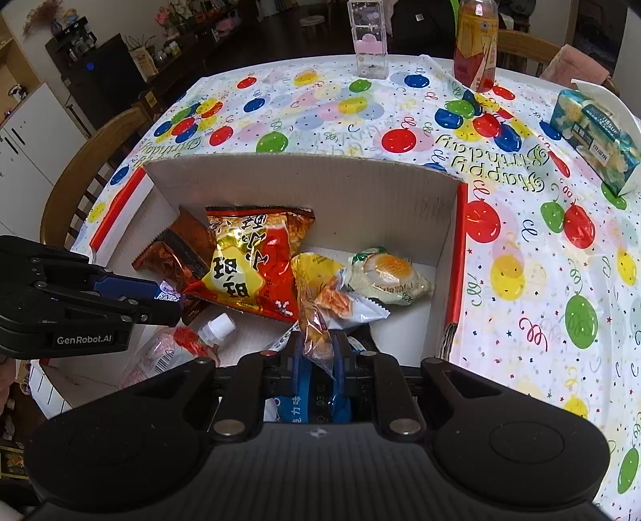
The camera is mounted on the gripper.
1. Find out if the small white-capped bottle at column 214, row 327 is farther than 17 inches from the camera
no
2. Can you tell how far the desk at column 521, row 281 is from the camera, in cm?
23.1 centimeters
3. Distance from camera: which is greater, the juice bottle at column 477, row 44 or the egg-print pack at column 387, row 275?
the juice bottle
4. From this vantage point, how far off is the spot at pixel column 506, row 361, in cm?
20.3 centimeters
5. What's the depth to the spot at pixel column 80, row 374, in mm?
196 millimeters
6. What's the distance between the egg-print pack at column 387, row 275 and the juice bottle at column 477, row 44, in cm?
39.4 centimeters
